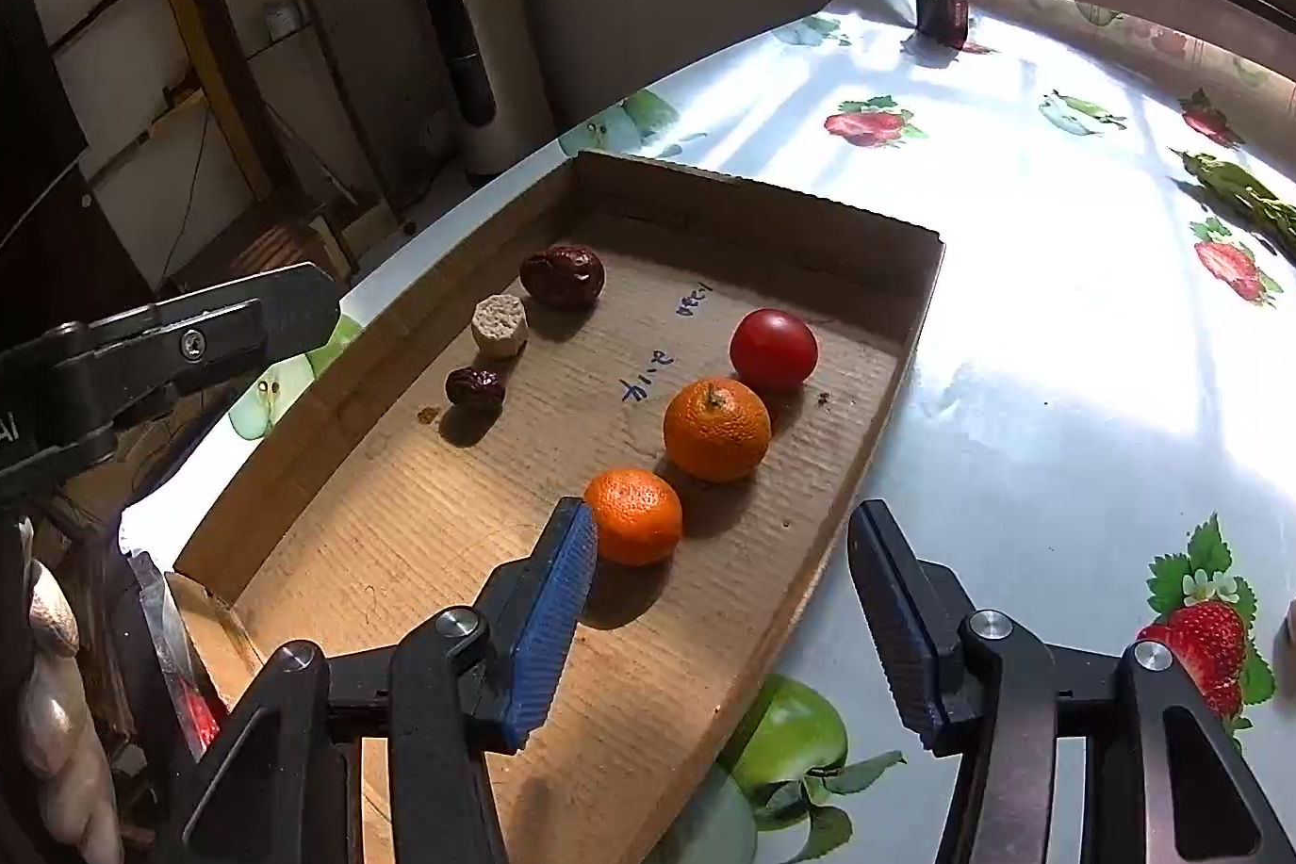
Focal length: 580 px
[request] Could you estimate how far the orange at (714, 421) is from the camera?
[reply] It's roughly 181 millimeters from the lens.
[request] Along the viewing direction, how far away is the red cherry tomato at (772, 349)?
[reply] The camera is 207 millimeters from the red cherry tomato at (772, 349).
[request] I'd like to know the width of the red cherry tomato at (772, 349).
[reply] About 32 millimeters.
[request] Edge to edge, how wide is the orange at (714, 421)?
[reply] Roughly 35 millimeters.
